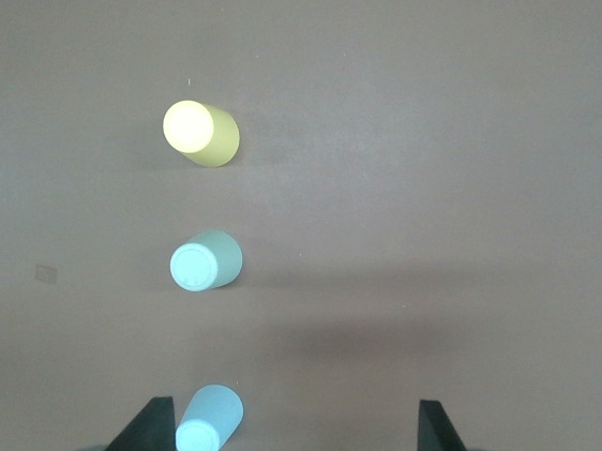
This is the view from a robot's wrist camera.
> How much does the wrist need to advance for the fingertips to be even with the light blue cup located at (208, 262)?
Approximately 31.3 centimetres
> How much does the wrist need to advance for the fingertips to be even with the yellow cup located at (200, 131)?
Approximately 31.2 centimetres
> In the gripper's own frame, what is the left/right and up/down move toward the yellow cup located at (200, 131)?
Left by 12.6 centimetres / up by 16.5 centimetres
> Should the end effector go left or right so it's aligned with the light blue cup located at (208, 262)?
Left
